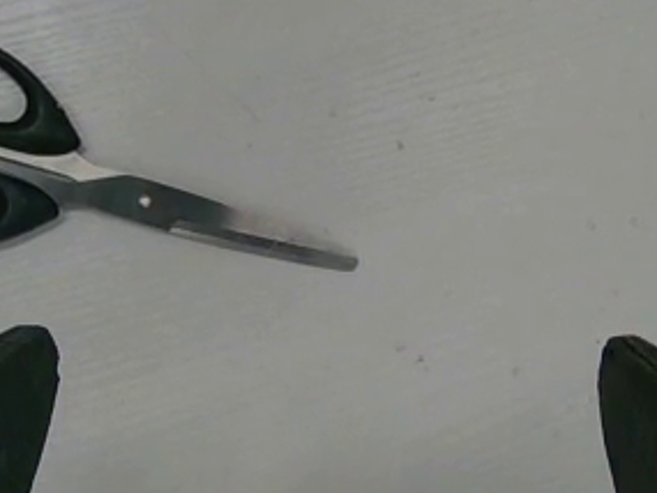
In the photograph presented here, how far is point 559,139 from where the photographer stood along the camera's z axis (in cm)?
32.1

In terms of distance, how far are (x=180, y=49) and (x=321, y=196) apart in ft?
0.215

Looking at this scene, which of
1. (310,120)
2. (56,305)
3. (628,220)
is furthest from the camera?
(628,220)

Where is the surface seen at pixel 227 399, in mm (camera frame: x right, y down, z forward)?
(-32, 49, 290)

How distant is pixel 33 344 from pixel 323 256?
0.161 meters

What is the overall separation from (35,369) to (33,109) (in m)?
0.149

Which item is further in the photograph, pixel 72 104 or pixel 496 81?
pixel 496 81

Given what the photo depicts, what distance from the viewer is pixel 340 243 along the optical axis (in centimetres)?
30.1

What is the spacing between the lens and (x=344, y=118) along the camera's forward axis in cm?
30.3

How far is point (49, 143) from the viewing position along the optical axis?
0.902ft

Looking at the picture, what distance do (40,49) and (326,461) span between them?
0.524 ft

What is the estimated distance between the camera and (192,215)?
0.286m

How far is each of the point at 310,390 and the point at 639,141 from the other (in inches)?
5.96

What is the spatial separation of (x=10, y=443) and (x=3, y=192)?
153 mm

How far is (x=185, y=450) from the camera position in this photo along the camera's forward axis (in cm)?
28.7

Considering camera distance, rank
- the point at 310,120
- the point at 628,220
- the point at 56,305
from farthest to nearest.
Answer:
the point at 628,220
the point at 310,120
the point at 56,305

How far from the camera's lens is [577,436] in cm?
31.8

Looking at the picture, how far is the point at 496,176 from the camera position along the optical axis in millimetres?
315

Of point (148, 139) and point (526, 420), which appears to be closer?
point (148, 139)

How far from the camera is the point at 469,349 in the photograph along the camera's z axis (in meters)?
0.310

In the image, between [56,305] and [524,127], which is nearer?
[56,305]

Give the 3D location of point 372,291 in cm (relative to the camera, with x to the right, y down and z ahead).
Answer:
(1.5, 1.5, 30.3)

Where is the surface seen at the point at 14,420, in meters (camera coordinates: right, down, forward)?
(-0.047, 0.026, 0.135)
